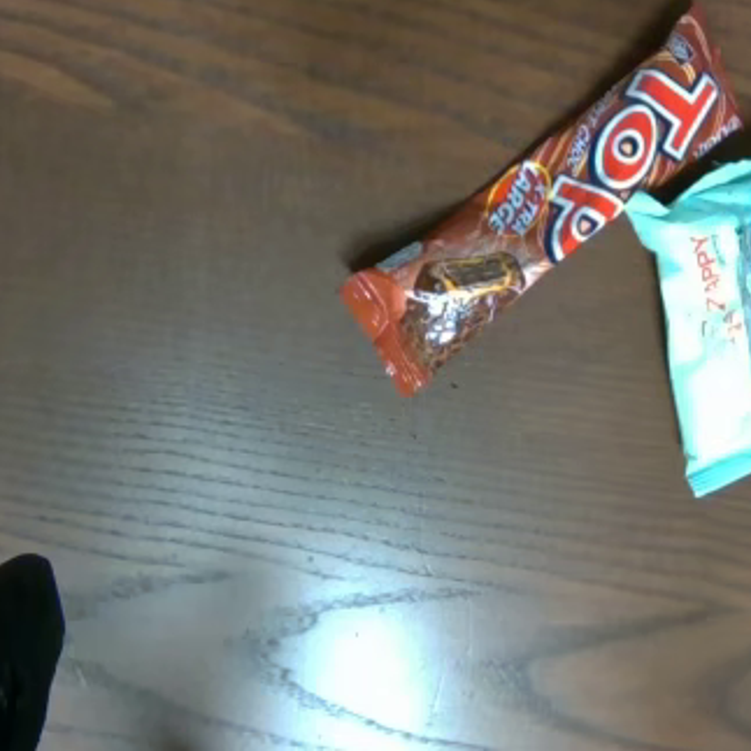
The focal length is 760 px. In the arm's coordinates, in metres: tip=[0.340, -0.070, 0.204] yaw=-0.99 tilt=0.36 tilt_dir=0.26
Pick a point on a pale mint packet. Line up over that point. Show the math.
Pale mint packet: pixel (742, 240)
Spot straight below the gripper: (349, 357)
Error right in the image ≈ 0.143 m
Error up in the image ≈ 0.048 m
Image right, in the arm's axes = (cos(yaw), sin(yaw)) = (cos(-0.99), sin(-0.99)) = (0.549, -0.836)
Image up, in the arm's axes = (-sin(yaw), cos(yaw)) = (0.836, 0.549)
Move = error right × image right + error up × image up = 0.143 × (0.549, -0.836) + 0.048 × (0.836, 0.549) = (0.119, -0.093) m
New position = tip + move = (0.340, -0.070) + (0.119, -0.093) = (0.459, -0.163) m
Distance to move = √(0.119² + (-0.093)²) = 0.151 m
Already lined up (within 0.02 m)? 0.151 ≥ 0.02, so no
